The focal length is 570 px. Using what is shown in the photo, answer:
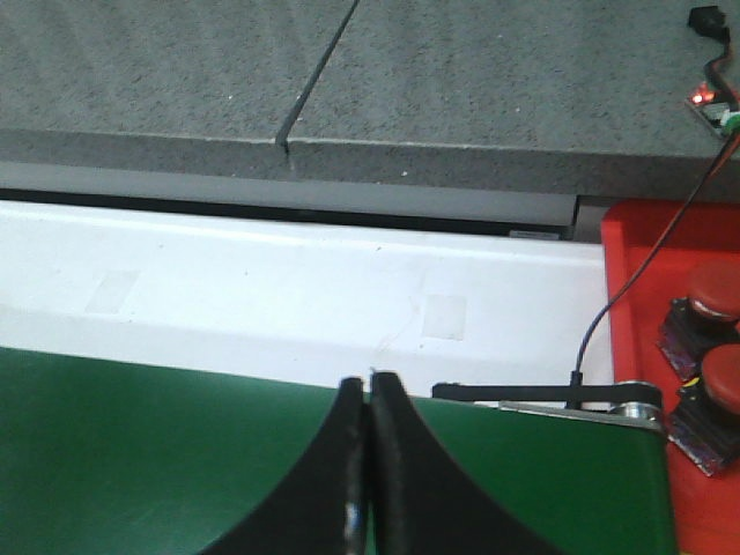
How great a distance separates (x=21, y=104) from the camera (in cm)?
51.6

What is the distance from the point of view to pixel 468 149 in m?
0.40

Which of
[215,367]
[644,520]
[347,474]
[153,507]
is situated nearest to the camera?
[347,474]

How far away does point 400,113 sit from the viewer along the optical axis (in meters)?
0.43

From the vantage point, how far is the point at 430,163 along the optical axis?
41.5 centimetres

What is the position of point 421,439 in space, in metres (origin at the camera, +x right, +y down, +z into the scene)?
(0.008, 0.026, 0.086)

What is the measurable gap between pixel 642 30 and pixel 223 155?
0.36m

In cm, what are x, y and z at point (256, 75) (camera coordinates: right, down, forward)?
(-9.7, -16.6, 50.3)

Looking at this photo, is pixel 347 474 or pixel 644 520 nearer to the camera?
pixel 347 474

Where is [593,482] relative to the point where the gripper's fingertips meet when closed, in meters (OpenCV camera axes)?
(0.100, 0.067, 0.145)

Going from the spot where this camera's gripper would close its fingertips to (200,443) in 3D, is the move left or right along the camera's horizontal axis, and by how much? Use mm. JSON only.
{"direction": "left", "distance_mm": 89}

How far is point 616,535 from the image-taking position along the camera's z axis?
246 millimetres

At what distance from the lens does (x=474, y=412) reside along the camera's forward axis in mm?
289

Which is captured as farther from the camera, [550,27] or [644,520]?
[550,27]

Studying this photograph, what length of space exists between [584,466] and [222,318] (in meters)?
0.28

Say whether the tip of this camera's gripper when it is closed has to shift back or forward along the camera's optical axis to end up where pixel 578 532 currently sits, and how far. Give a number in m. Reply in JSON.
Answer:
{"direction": "forward", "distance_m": 0.132}

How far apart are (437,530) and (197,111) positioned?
0.46 metres

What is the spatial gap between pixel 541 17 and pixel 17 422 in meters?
0.51

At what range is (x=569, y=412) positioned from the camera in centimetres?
28.3

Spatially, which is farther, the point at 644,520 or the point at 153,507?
the point at 153,507

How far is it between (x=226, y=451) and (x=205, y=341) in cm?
15.1

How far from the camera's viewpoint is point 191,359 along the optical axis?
42.1 cm

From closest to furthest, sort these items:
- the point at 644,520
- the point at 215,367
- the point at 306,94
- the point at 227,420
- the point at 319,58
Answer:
the point at 644,520, the point at 227,420, the point at 215,367, the point at 306,94, the point at 319,58

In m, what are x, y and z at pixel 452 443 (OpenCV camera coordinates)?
(0.042, 0.088, 0.280)

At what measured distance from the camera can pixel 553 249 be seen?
451 millimetres

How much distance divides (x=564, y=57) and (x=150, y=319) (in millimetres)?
393

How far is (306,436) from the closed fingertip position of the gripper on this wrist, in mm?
188
